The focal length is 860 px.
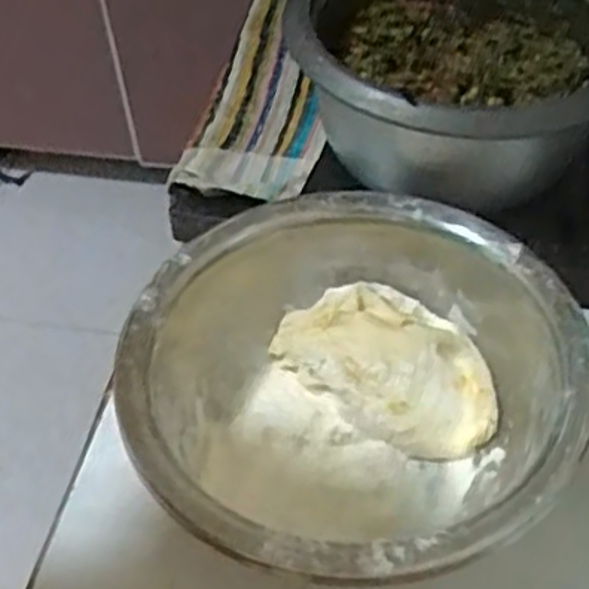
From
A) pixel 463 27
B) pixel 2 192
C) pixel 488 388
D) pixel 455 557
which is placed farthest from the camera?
pixel 2 192

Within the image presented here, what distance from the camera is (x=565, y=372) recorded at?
493mm

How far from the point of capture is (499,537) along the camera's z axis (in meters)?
0.420

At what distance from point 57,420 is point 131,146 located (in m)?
0.557

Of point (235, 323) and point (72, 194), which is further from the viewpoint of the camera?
point (72, 194)

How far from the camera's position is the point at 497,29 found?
69.6cm

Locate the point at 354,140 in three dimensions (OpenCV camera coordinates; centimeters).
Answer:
(4.4, -11.2, 63.3)

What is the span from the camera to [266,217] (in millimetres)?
590

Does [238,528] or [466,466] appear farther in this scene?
[466,466]

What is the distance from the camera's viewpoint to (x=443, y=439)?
0.554 metres

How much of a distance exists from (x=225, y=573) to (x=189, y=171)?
30.9 cm

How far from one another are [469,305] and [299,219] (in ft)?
0.439

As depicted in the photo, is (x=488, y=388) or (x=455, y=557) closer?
(x=455, y=557)

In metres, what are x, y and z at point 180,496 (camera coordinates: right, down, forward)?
(-0.059, 0.105, 0.451)

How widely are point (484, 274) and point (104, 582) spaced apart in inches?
12.34

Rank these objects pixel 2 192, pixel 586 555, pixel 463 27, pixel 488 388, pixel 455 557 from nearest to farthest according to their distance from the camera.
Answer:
pixel 455 557 < pixel 586 555 < pixel 488 388 < pixel 463 27 < pixel 2 192

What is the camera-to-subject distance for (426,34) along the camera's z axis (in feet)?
2.316

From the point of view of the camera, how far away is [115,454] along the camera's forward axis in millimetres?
591

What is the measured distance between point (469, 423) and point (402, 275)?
0.126 m

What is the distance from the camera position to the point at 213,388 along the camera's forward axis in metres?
0.587

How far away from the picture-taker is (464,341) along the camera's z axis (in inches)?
22.85

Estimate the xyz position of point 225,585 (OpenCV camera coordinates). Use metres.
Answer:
(-0.042, 0.175, 0.516)

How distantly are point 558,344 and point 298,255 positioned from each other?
201mm
